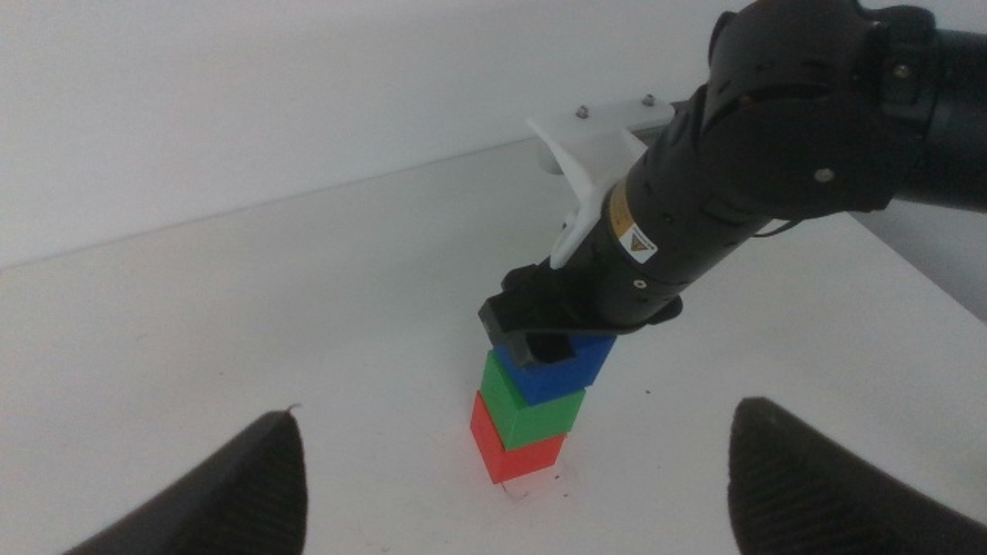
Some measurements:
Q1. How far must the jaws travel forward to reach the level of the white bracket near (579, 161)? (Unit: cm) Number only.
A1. 22.4

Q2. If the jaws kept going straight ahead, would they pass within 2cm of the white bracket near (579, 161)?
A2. no

